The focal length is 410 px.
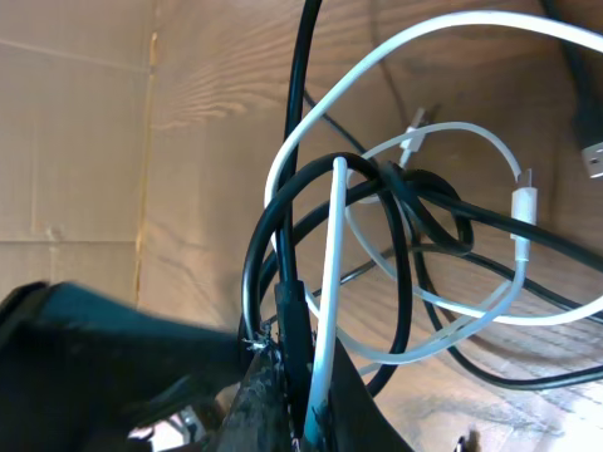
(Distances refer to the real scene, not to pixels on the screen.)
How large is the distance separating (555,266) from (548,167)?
0.047m

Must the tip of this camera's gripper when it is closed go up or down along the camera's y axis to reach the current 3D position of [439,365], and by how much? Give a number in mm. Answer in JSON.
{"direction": "down", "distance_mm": 49}

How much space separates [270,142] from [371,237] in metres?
0.181

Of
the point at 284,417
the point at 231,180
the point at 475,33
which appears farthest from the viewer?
the point at 231,180

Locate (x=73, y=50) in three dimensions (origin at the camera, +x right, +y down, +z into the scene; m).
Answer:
(-0.460, -0.354, 0.797)

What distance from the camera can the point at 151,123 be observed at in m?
0.876

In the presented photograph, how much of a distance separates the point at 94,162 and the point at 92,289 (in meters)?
0.283

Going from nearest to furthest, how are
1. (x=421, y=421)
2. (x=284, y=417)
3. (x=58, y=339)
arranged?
(x=284, y=417) → (x=58, y=339) → (x=421, y=421)

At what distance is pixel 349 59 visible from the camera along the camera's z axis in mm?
321

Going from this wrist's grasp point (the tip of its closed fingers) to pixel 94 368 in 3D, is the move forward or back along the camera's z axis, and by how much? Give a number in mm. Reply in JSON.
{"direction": "forward", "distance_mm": 45}

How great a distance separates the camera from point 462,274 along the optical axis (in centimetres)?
23.4

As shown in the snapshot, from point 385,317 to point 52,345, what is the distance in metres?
0.208

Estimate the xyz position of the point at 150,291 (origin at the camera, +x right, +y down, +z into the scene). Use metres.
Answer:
(-0.320, 0.139, 0.850)

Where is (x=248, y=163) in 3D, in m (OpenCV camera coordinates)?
(-0.062, -0.072, 0.472)

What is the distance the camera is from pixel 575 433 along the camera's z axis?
18.4 cm

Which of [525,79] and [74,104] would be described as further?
[74,104]

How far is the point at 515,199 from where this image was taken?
0.199 metres

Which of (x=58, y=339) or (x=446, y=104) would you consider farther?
(x=446, y=104)

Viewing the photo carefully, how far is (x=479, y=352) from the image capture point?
0.734ft

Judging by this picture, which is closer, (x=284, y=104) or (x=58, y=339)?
(x=58, y=339)

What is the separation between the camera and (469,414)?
0.228 m

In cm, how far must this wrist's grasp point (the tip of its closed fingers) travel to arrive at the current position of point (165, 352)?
5.8

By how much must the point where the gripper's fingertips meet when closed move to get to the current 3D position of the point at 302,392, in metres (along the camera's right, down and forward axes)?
(0.004, -0.004, -0.021)

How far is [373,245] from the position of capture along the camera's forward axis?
0.962ft

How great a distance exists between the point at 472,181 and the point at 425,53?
0.091 meters

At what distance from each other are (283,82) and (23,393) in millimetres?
350

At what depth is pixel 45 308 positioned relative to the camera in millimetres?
142
